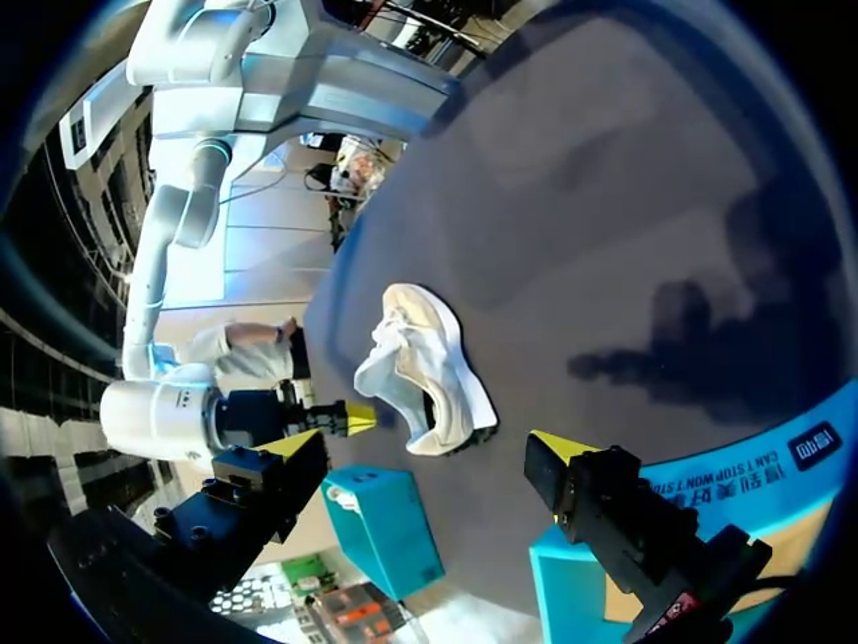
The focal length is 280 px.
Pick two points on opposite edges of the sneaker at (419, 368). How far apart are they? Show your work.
Physical size ~ 15.8 cm
Opposite edges: (359, 393), (462, 351)
Size in pixels = sqrt((462 - 359)**2 + (393 - 351)**2) = 111 px
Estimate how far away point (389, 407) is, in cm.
61.8
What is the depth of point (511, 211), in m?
0.337
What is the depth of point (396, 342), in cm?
36.0
